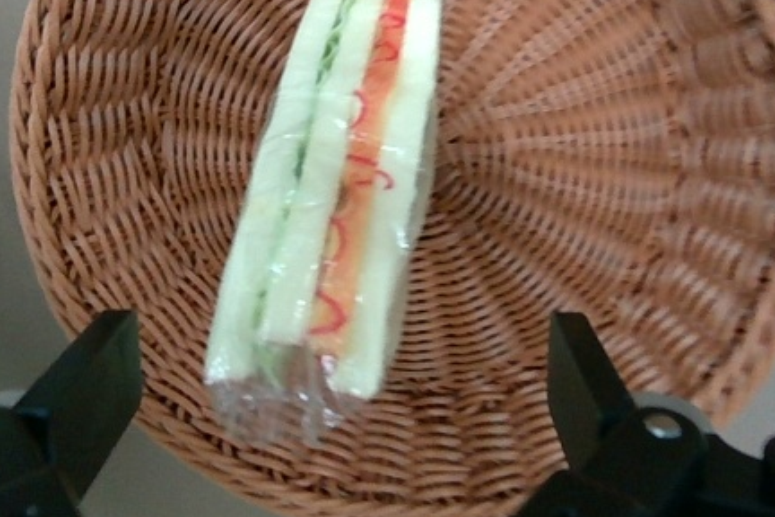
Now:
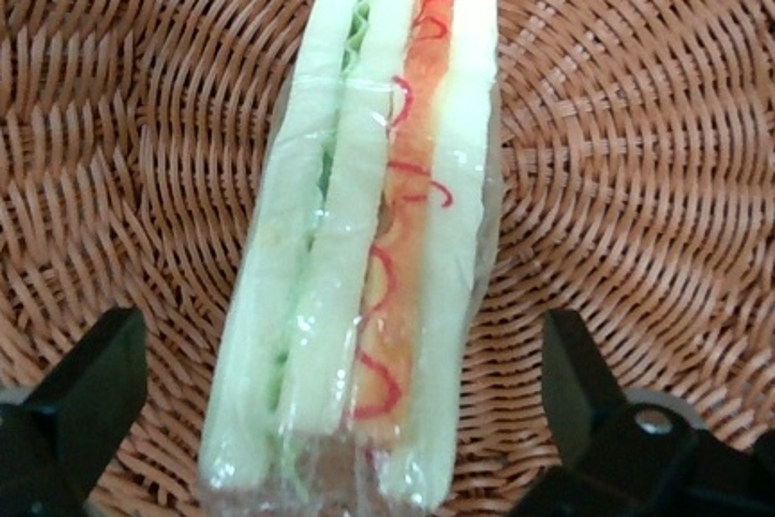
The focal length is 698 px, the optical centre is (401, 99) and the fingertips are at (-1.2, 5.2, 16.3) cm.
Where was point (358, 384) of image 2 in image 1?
[313, 311]
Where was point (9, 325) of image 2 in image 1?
[62, 277]
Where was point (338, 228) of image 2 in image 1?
[305, 203]
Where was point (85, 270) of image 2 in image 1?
[120, 236]
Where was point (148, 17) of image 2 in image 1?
[169, 34]
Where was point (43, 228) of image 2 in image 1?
[88, 203]
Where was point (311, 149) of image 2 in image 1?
[289, 146]
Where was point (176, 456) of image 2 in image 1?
[191, 383]
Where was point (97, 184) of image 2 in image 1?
[129, 168]
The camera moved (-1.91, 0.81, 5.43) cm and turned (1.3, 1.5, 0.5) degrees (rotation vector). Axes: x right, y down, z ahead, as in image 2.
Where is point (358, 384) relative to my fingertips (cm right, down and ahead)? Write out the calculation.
Match in image 1: (313, 311)
Lens distortion: small
With the camera's turn undone = (313, 311) rotated by (-1.3, -1.5, -0.5) degrees = (296, 330)
Shift in x = 296 - 358 = -62 px
Pixels from centre = 296 - 401 = -105 px
Depth = (focal length * move right - pixels from centre * move ahead) / shift = (698 * (-1.91) - (-105) * 5.43) / (-62) = (-1333.18 - (-570.15)) / (-62) = -763.03 / (-62) = 12.3 cm
Right of the camera = (x - centre x) * depth / focal length = (358 - 401) * 12.3 / 698 = -0.8 cm
Down from the camera = (y - centre y) * depth / focal length = (384 - 99) * 12.3 / 698 = 5.0 cm
Offset = (right, down, depth) - fingertips = (-0.8, 5.0, 12.3) - (-1.2, 5.2, 16.3) = (0.4, -0.2, -4.0) cm
Would the fingertips close on that exact spot? maybe
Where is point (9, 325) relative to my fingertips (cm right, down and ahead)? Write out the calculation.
Match in image 1: (62, 277)
Lens distortion: small
With the camera's turn undone = (62, 277) rotated by (-1.3, -1.5, -0.5) degrees = (39, 300)
Shift in x = 39 - 9 = 30 px
Pixels from centre = 39 - 401 = -362 px
Depth = (focal length * move right - pixels from centre * move ahead) / shift = (698 * (-1.91) - (-362) * 5.43) / 30 = (-1333.18 - (-1965.66)) / 30 = 632.48 / 30 = 21.1 cm
Right of the camera: about -12.0 cm
Down from the camera: about 6.9 cm
Offset = (right, down, depth) - fingertips = (-12.0, 6.9, 21.1) - (-1.2, 5.2, 16.3) = (-10.8, 1.7, 4.8) cm
Would the fingertips close on that exact spot? no
